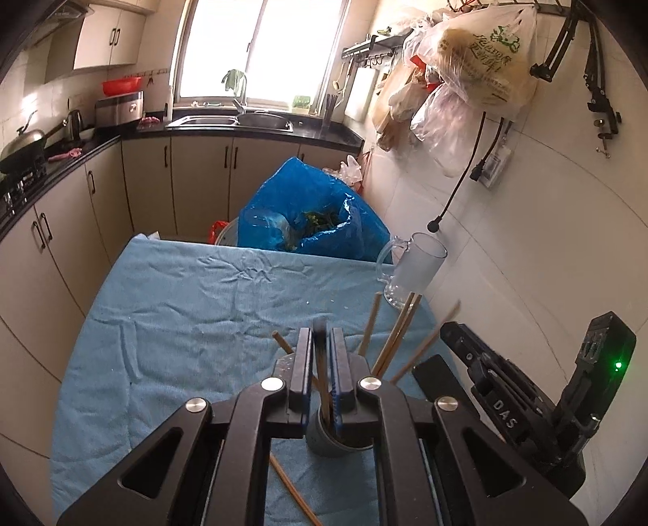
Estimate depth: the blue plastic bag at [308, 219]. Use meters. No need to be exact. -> It's about 0.82 m away.
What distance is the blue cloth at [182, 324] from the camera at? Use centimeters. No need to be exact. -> 36 cm from the camera.
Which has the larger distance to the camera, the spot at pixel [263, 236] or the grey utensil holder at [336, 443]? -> The farther one is the spot at pixel [263, 236].
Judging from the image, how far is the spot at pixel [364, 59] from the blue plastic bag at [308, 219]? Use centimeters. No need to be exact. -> Approximately 129 cm.
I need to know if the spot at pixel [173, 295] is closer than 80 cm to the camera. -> Yes.
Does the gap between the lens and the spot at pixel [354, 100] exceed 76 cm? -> Yes.
